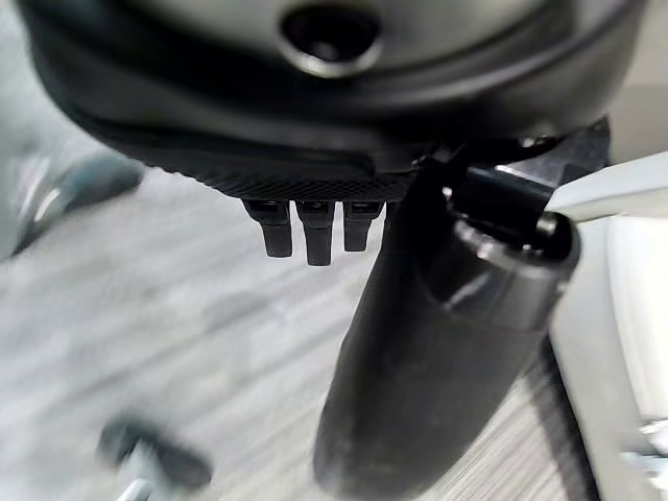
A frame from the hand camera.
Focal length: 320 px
depth excess of pixel x=527, y=400 over pixel x=175, y=348: 45 cm
farther from camera (pixel x=194, y=432 vs pixel x=148, y=150): pixel x=194, y=432
pixel x=392, y=175 depth: 7 cm
pixel x=439, y=255 camera depth: 6 cm
pixel x=294, y=423 depth from viewpoint: 68 cm
spatial distance pixel x=194, y=432 to pixel x=175, y=348: 16 cm
